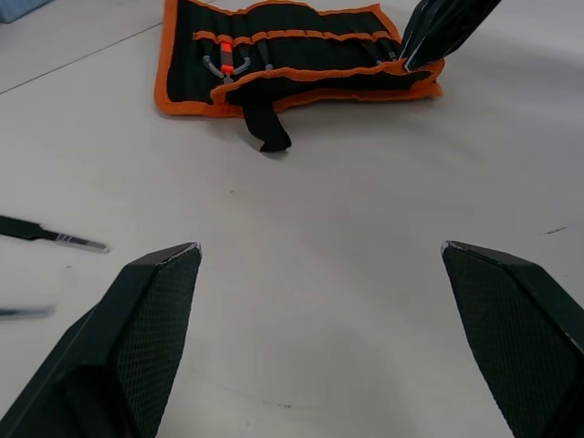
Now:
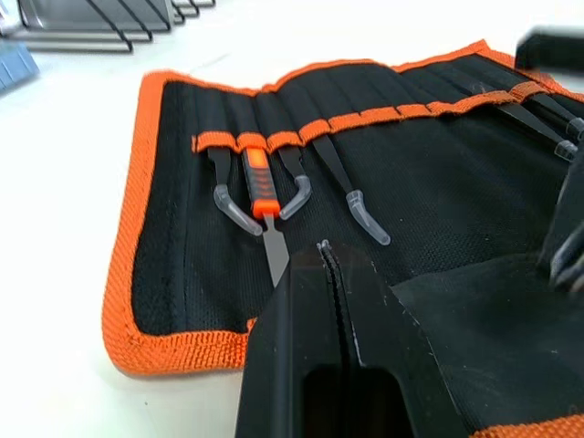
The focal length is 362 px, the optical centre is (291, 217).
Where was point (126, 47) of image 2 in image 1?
out of view
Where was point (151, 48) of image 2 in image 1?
out of view
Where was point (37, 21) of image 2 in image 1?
out of view
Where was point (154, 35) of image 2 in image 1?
out of view
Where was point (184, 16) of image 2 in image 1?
out of view
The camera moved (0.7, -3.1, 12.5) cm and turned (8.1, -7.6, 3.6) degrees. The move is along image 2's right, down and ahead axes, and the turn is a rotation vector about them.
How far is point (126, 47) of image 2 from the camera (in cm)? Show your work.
Same point in image 1: out of view, so can't triangulate
Estimated depth ≈ 34.4 cm
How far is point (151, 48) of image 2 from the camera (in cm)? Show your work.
Same point in image 1: out of view, so can't triangulate
Estimated depth ≈ 33.3 cm
